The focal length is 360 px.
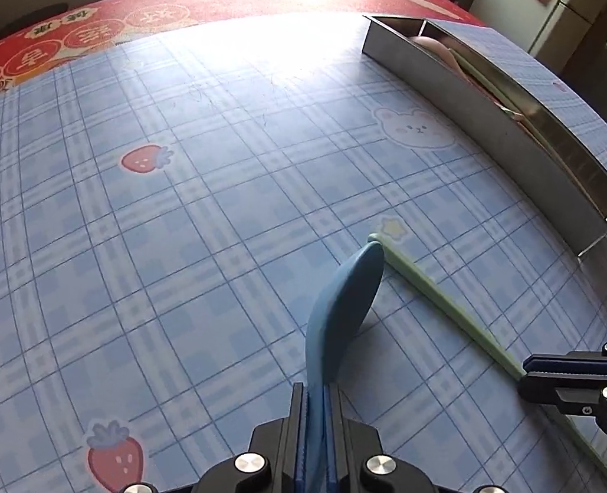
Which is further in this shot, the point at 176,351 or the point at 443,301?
the point at 443,301

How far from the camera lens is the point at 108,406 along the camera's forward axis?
109 millimetres

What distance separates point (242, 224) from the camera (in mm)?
164

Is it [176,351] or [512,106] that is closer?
[176,351]

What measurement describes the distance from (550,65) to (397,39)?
188.2cm

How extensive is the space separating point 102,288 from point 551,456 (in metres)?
0.219

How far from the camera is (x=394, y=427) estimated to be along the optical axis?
122 mm

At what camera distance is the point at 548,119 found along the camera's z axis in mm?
245

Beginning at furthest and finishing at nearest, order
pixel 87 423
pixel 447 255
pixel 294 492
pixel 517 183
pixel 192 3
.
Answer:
pixel 192 3 → pixel 517 183 → pixel 447 255 → pixel 87 423 → pixel 294 492

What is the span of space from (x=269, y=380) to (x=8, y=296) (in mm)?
125

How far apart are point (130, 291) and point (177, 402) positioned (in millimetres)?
50

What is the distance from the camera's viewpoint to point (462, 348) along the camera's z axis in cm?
14.6

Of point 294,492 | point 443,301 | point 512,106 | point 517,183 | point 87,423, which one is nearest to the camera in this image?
point 294,492

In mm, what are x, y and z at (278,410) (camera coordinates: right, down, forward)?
(-9, 58, 120)

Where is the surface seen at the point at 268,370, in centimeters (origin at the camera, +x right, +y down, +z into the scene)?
(-1.3, 4.5, 12.8)

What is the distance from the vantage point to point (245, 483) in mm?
64

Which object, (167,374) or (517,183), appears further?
(517,183)

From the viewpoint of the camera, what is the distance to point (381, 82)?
0.269 meters

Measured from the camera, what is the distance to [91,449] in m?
0.098

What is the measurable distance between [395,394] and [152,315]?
101mm

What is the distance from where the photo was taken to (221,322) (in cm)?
13.6

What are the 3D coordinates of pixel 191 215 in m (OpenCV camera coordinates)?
(-0.052, -0.015, 0.162)

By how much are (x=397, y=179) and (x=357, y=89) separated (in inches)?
3.82
